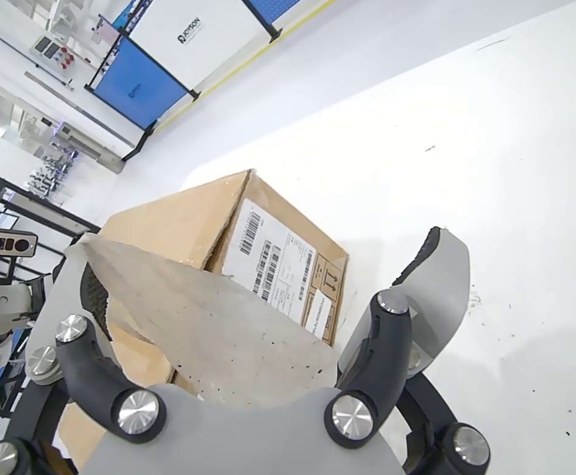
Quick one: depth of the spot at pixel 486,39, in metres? It's roughly 0.331 m from the lens.
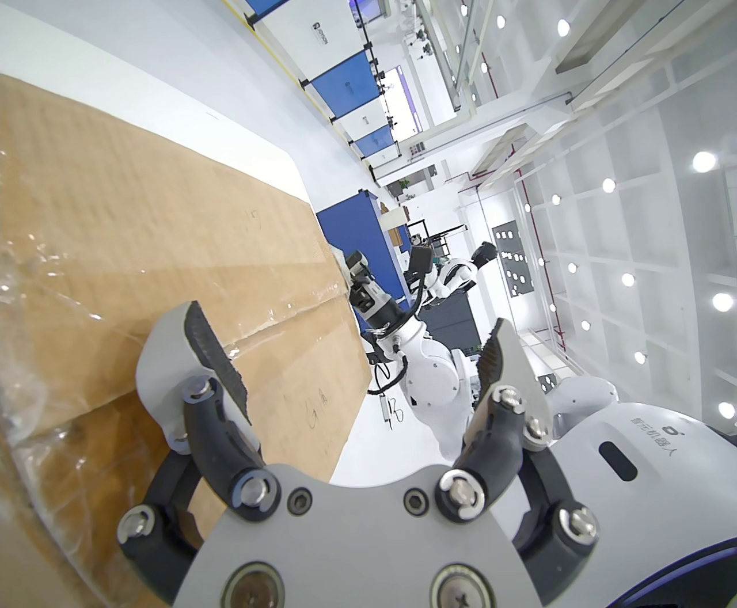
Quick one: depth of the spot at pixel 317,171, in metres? It's roughly 3.365 m from the lens.
